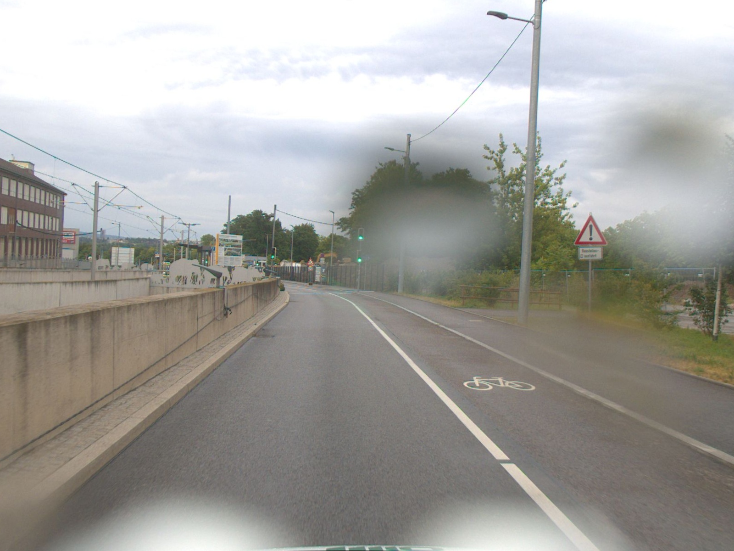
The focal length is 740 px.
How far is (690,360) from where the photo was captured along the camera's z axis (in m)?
13.3

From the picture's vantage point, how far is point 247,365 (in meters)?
11.9

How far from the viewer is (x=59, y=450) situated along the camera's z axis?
5.60 meters

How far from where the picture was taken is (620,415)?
8.16 meters

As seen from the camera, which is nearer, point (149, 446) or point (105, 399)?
point (149, 446)

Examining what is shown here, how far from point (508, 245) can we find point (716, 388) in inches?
1882

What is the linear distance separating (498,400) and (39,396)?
5521mm

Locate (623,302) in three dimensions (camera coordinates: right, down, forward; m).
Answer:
(6.94, 0.71, 20.26)

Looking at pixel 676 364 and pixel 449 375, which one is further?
pixel 676 364

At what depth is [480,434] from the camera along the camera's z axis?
7183mm

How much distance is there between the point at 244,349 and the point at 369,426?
7144 mm

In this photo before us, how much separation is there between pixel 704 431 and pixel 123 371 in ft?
19.5

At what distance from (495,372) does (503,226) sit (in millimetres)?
48297

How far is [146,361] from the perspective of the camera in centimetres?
893

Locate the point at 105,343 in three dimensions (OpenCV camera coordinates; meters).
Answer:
(-2.60, 0.64, 7.30)

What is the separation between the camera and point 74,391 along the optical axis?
20.9ft

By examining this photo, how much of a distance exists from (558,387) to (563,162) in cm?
5188

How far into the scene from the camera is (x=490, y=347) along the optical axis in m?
15.3

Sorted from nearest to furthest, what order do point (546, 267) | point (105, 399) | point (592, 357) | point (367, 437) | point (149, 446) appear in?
point (149, 446), point (367, 437), point (105, 399), point (592, 357), point (546, 267)

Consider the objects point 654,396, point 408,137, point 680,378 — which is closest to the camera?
point 654,396

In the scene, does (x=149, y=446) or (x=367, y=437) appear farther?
(x=367, y=437)

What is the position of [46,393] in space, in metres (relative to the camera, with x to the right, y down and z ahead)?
(-2.51, 0.88, 5.74)

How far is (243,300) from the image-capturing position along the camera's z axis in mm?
19659
